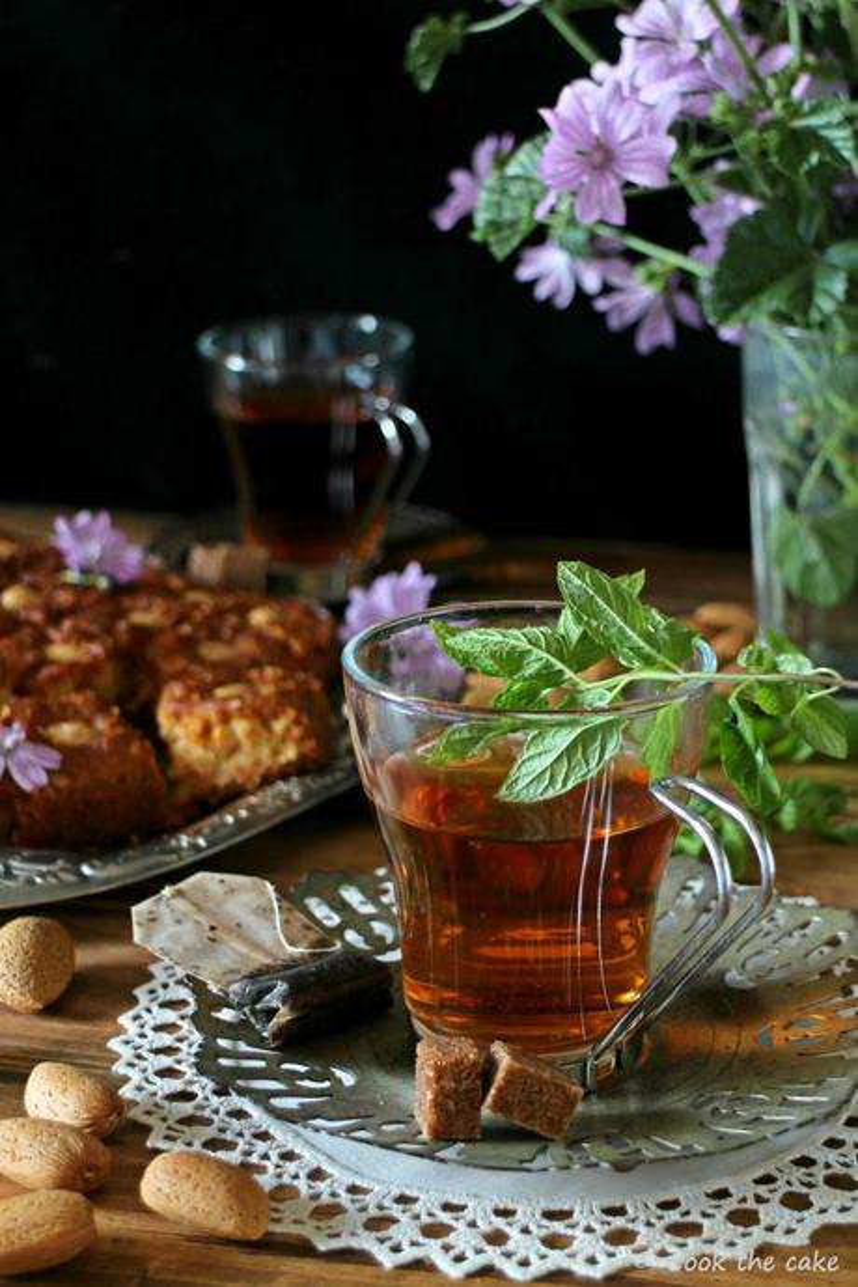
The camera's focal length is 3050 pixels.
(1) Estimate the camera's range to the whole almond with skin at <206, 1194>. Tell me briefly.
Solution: Approximately 637 millimeters.
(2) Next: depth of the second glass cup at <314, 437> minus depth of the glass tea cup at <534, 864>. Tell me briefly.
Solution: Looks like 374 millimeters.
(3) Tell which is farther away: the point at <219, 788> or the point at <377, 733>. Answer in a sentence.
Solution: That would be the point at <219, 788>.
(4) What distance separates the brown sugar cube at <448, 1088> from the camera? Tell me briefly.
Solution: About 651 millimeters.
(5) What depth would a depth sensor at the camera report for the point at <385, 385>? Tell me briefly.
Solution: Around 1061 millimeters.
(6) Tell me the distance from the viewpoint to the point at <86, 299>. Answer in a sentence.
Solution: I'd estimate 1203 millimeters.
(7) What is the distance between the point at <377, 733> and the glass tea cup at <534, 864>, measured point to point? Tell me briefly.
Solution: Approximately 47 millimeters.
